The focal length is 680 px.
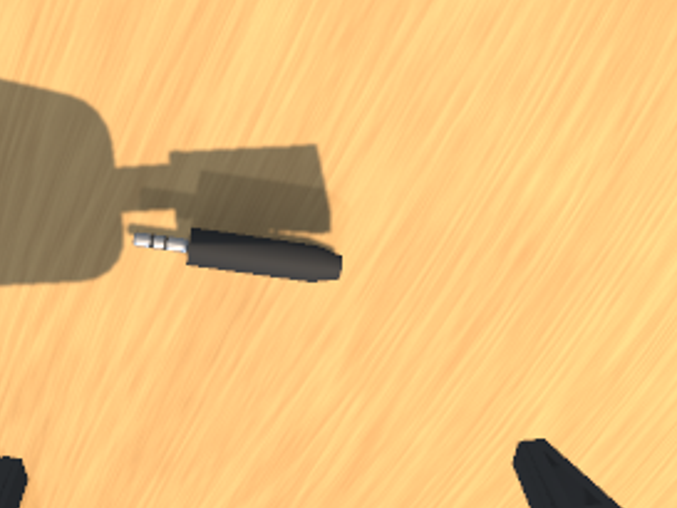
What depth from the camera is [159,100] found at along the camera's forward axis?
156mm

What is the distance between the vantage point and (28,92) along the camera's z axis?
0.150m

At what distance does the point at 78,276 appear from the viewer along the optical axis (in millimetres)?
172

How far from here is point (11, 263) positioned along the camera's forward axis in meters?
0.168

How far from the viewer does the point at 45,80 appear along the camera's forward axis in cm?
14.9

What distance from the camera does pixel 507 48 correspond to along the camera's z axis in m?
0.162

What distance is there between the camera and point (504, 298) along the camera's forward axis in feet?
0.633

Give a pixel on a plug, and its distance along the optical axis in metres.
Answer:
(251, 254), 0.166 metres
